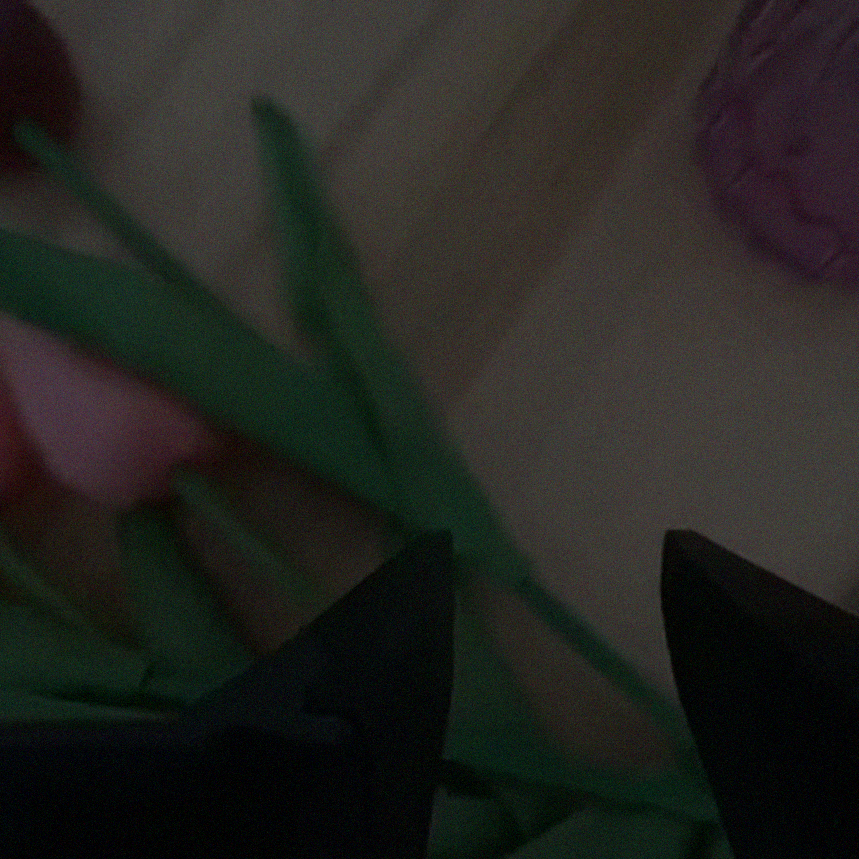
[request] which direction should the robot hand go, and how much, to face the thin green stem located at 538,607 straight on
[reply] 0.2cm left, then 2.6cm down
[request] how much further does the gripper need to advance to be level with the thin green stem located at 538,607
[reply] Approx. 3.1cm
